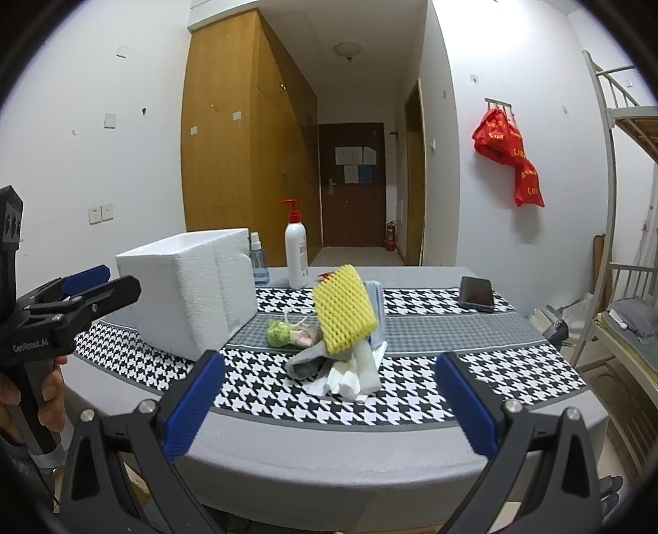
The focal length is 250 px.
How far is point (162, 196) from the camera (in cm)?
134.8
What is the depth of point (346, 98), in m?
3.283
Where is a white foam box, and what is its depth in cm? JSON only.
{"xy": [197, 297], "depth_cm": 30.4}
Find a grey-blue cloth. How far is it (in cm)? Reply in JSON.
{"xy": [380, 340], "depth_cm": 34.3}
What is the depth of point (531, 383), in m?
0.226
